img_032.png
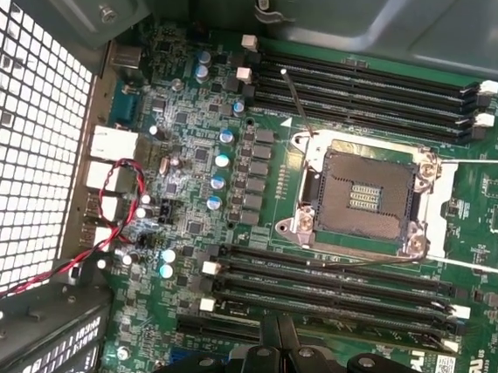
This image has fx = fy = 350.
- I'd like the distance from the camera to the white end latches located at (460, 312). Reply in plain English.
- About 195mm.
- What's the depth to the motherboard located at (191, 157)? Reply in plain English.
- 219mm from the camera.
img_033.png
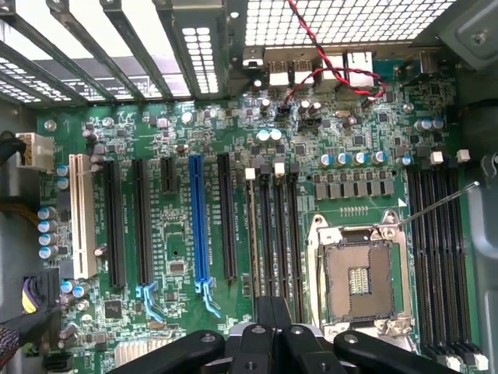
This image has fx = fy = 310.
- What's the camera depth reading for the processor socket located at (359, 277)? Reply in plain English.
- About 231mm from the camera.
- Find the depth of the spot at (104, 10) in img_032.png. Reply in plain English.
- Roughly 151mm from the viewpoint.
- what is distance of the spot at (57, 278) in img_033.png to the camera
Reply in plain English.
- Depth: 219mm.
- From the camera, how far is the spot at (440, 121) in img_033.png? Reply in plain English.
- It's about 231mm away.
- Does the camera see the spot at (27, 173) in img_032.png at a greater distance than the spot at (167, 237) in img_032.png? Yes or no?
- No.
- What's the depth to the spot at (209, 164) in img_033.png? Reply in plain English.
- 231mm from the camera.
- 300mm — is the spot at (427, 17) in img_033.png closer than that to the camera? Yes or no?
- Yes.
